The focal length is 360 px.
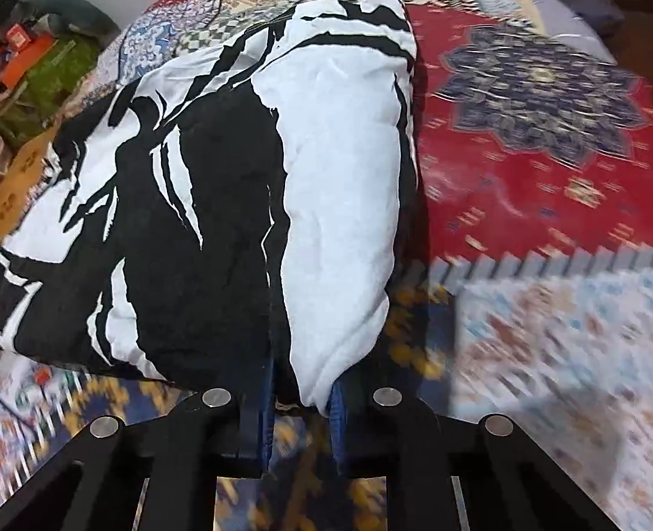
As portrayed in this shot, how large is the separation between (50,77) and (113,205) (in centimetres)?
150.0

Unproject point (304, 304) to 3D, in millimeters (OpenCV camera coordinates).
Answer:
(-6, 11, 100)

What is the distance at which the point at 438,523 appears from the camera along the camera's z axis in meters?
0.05

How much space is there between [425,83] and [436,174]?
0.07 meters

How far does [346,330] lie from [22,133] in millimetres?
1963

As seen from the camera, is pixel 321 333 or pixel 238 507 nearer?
pixel 321 333

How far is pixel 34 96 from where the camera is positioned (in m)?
1.03

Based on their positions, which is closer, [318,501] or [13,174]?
[318,501]

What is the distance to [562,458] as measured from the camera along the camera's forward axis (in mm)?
106

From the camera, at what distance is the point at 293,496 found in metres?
0.12

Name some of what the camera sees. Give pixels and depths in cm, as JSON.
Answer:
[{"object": "bedspread", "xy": [542, 115], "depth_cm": 14.1}]

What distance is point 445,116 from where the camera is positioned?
6.42 inches

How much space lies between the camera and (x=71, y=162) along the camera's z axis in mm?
247

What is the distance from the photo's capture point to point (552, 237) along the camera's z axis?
0.404 ft

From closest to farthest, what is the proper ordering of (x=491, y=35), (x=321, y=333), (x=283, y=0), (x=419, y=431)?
(x=419, y=431), (x=321, y=333), (x=491, y=35), (x=283, y=0)

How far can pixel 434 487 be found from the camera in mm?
55

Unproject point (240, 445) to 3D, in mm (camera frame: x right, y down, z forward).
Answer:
(-17, 38, 68)

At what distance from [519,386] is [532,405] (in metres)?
0.01
